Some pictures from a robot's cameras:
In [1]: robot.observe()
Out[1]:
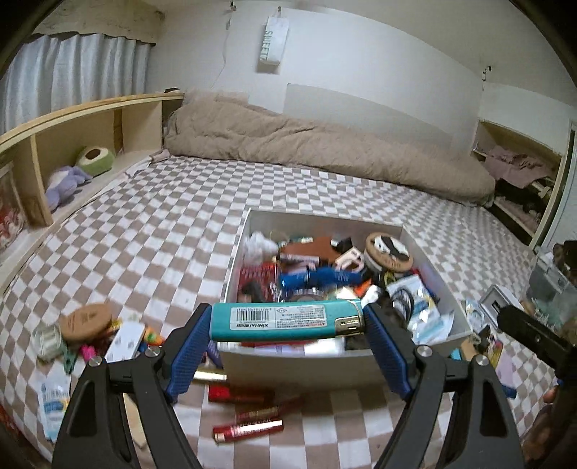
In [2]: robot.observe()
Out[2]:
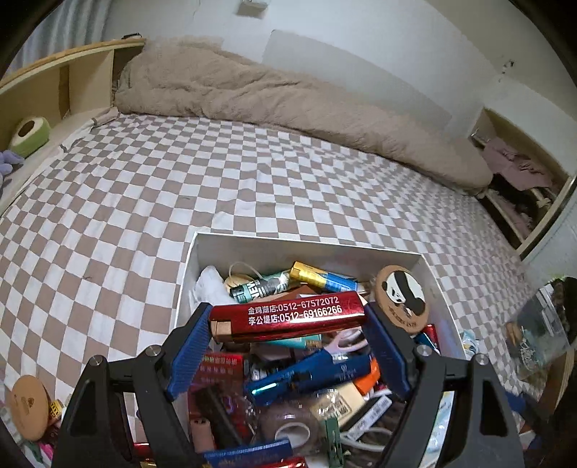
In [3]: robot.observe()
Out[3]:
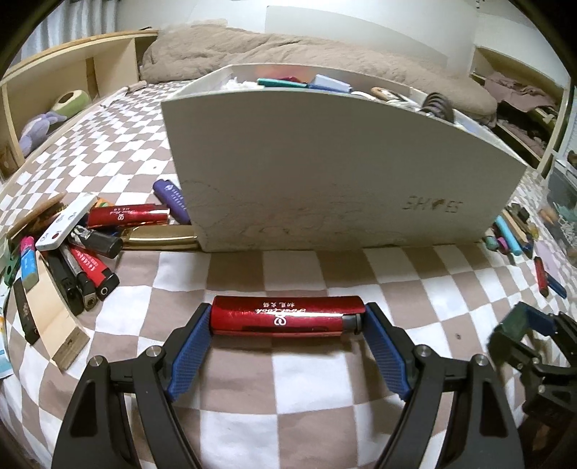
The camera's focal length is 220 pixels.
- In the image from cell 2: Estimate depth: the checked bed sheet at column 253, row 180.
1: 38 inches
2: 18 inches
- 2
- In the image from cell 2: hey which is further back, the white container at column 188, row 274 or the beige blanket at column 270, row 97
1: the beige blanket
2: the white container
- 1
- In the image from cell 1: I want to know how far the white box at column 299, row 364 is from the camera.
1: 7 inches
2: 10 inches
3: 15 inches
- 1
